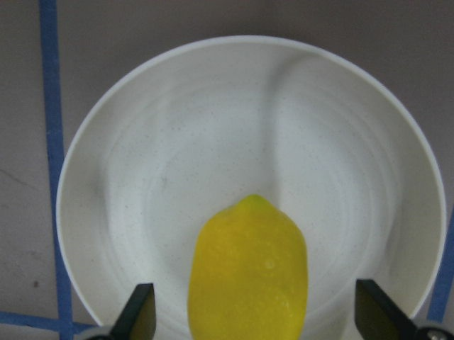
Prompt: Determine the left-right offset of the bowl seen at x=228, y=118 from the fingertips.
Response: left by 12 mm

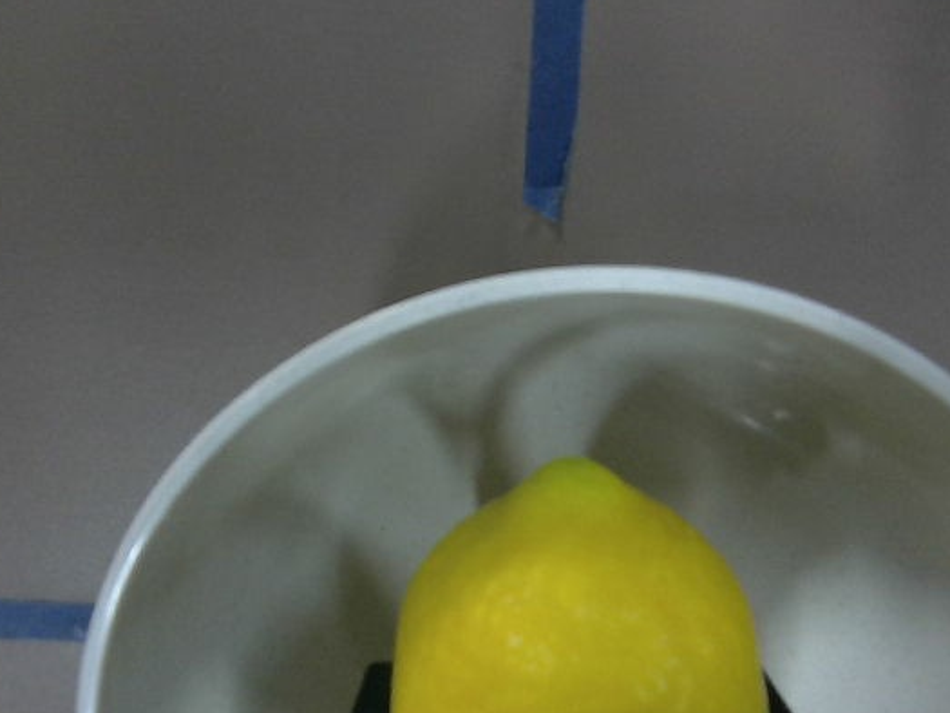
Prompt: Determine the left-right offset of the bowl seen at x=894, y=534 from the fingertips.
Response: right by 75 mm

